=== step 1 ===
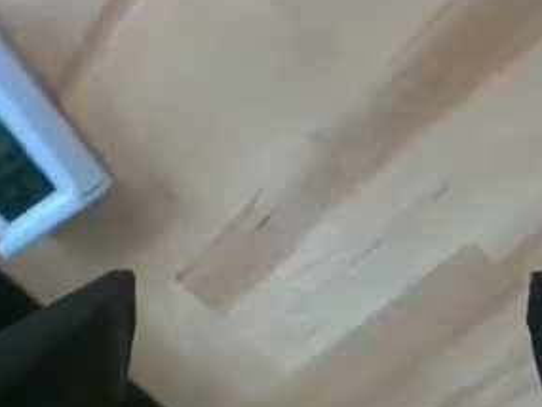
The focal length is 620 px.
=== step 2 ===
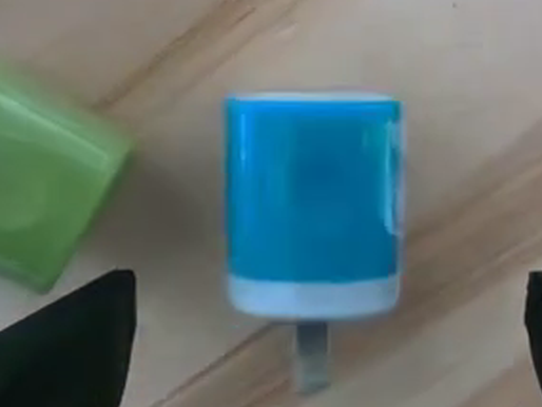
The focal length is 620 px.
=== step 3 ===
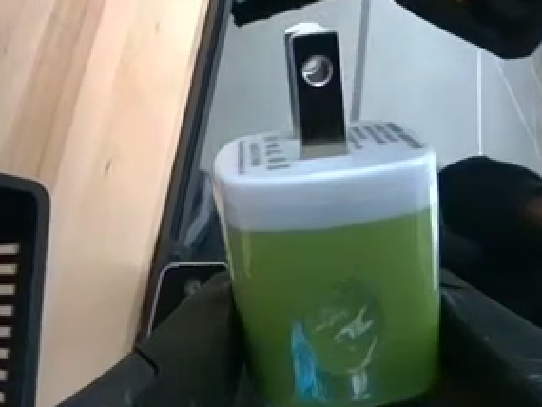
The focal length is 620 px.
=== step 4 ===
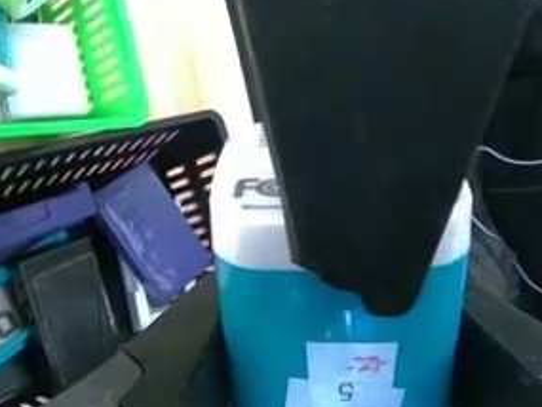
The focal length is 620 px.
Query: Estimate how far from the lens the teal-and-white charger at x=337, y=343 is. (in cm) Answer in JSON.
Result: {"estimate_cm": 7.6}
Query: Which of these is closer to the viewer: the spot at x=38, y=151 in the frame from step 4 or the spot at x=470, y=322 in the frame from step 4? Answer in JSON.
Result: {"estimate": "spot at x=470, y=322 in the frame from step 4"}
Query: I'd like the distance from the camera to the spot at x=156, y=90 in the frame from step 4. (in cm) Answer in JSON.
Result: {"estimate_cm": 35.1}
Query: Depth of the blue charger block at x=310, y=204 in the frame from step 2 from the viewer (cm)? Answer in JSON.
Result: {"estimate_cm": 9.3}
